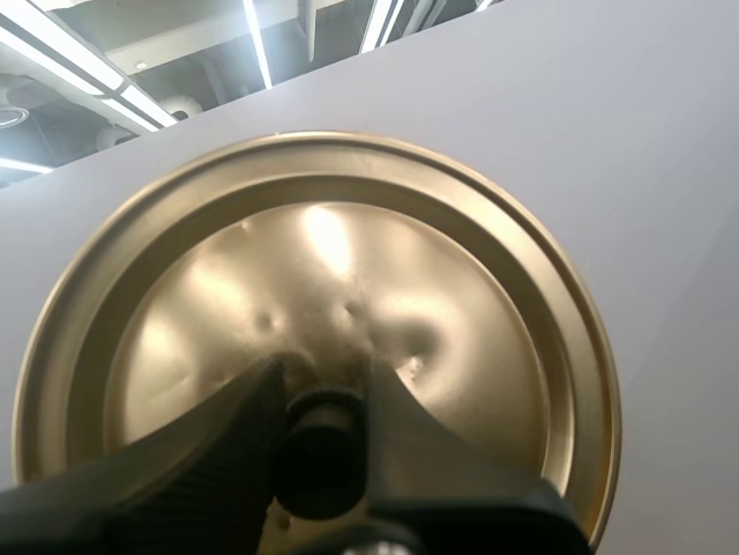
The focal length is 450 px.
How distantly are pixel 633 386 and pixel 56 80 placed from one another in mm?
3007

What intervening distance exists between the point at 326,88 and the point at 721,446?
0.640m

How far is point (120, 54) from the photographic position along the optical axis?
8.340 feet

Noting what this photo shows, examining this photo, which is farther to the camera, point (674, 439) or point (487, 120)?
point (674, 439)

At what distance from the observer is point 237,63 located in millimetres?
2618

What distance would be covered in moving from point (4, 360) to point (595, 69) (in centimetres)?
66.3

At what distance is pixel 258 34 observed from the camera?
260.3 cm

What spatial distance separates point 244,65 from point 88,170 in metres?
2.541

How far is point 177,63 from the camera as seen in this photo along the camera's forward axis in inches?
101.94

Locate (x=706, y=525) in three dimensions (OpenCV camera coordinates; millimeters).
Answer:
(424, 322, 575)

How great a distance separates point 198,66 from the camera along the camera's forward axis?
2.602m

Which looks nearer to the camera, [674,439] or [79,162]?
[79,162]

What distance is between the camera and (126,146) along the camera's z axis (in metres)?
0.417

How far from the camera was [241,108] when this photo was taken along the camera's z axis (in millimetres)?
428

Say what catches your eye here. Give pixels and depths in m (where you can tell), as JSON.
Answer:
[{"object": "lid", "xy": [348, 256]}, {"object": "black knob", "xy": [320, 464], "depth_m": 0.113}]

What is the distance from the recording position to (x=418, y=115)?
17.88 inches

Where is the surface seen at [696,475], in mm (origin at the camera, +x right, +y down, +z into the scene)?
(404, 253, 563)

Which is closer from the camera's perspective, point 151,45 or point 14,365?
point 14,365
